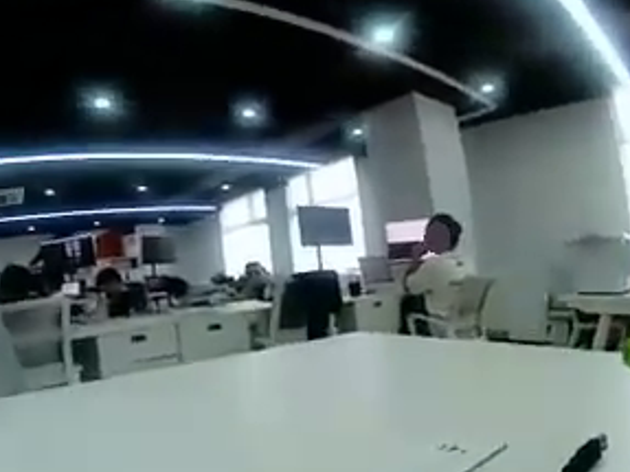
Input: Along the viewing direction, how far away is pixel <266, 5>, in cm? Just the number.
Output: 274.5
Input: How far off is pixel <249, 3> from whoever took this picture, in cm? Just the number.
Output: 264.5
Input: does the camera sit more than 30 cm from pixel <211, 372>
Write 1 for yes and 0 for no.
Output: 1
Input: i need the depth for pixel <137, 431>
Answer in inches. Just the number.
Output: 16.3
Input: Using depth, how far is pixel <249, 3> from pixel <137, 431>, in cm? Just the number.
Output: 279.7
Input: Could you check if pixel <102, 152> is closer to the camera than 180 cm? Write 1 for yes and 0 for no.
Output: 0
